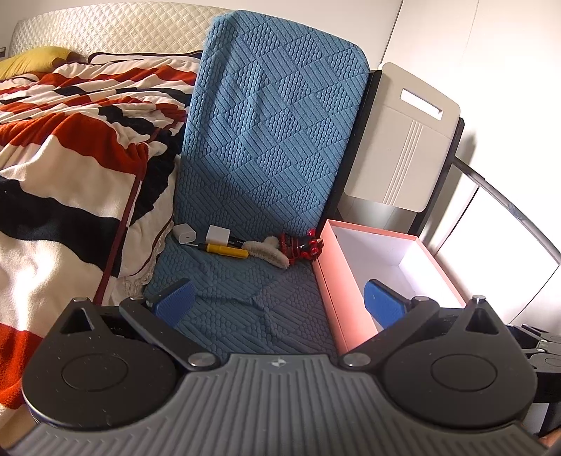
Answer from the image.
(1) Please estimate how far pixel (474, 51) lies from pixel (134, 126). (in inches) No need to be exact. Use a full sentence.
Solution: In the real scene, pixel (474, 51) and pixel (134, 126) are separated by 47 in, point to point.
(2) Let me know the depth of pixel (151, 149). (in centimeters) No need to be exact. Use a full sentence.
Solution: Pixel (151, 149) is at a depth of 50 cm.
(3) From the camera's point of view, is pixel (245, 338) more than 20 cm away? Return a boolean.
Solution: true
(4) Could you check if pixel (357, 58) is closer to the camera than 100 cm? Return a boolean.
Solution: true
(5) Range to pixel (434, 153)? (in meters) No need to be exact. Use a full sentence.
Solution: The distance between the lens and pixel (434, 153) is 0.64 m.
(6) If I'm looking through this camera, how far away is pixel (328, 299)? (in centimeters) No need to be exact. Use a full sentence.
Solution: From the lens, pixel (328, 299) is about 56 cm away.
